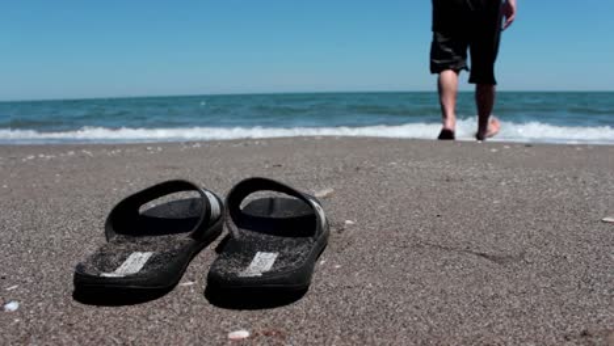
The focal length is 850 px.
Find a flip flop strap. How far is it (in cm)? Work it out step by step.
Position in the image: (158, 193)
Endpoints: (112, 210), (215, 197)
Size in the image = √((215 − 112)² + (210 − 197)²) = 104 px
Physical size ≈ 11.0 cm
Distance = focal length × physical size ÷ size in the image = 850 × 11.0 ÷ 104 = 89.9 cm
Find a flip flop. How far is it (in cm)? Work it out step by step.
Position in the image: (152, 239)
Endpoints: (76, 290), (218, 197)
Size in the image = √((218 − 76)² + (290 − 197)²) = 170 px
Physical size ≈ 17.0 cm
Distance = focal length × physical size ÷ size in the image = 850 × 17.0 ÷ 170 = 85.0 cm
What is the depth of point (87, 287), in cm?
75.8
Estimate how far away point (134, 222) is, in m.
0.908
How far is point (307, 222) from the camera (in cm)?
90.6
